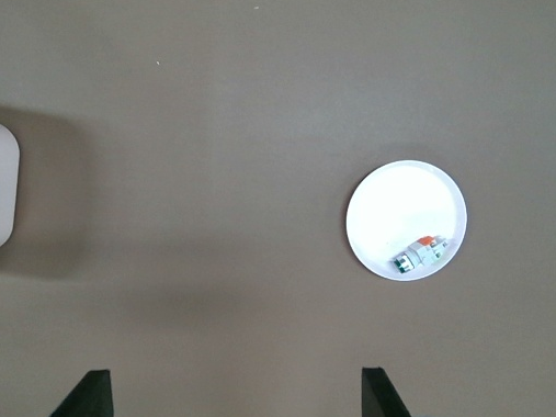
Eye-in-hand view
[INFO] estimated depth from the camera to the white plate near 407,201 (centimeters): 65.2
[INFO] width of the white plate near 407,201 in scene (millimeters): 184
